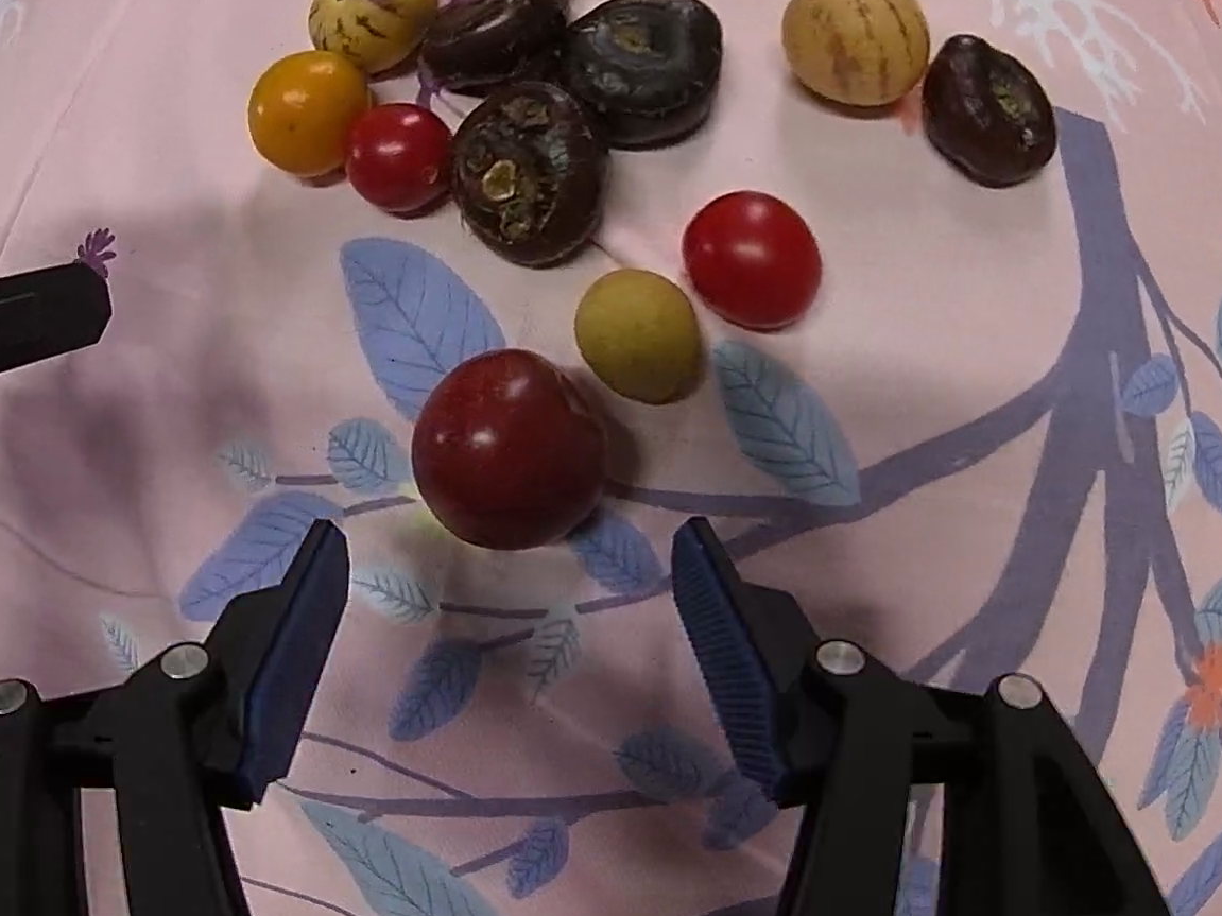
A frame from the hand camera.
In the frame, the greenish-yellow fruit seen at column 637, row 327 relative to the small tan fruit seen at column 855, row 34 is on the left.
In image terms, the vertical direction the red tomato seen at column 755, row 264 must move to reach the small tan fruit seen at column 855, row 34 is up.
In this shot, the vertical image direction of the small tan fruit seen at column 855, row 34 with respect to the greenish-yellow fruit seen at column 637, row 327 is up.
